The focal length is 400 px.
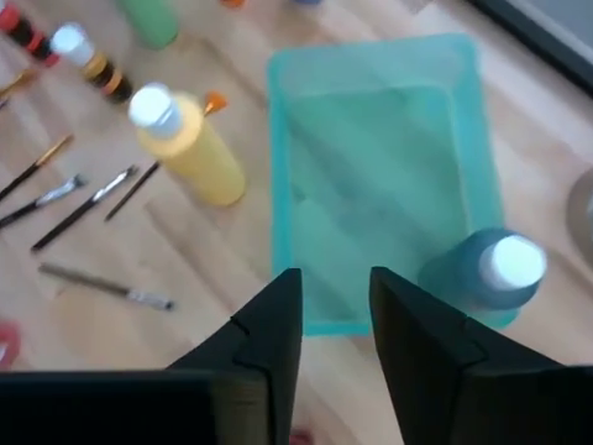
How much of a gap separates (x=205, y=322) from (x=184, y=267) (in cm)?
5.8

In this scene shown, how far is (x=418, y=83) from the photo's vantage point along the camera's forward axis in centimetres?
41.7

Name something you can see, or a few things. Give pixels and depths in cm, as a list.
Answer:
- teal bottle (484, 272): 22.1 cm
- tray (377, 161): 40.3 cm

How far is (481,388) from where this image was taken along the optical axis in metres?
0.055

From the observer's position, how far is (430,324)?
72 mm

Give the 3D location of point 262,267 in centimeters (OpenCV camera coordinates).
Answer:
(-3.3, 4.4, 39.1)

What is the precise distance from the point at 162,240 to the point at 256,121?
157 mm

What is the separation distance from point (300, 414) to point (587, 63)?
436 millimetres

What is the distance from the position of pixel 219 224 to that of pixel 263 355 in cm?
35.3

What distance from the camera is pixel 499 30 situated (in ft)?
1.378

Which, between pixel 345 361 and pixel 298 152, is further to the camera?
pixel 298 152

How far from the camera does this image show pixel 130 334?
39.1 cm

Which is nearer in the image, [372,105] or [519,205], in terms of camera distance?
[519,205]

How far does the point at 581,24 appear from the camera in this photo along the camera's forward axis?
132.1 centimetres

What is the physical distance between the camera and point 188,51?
457mm

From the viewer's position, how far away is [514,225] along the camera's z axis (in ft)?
1.226

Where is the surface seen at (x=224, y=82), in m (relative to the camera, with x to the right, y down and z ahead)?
(-0.079, -0.154, 0.443)

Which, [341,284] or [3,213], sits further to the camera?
[3,213]
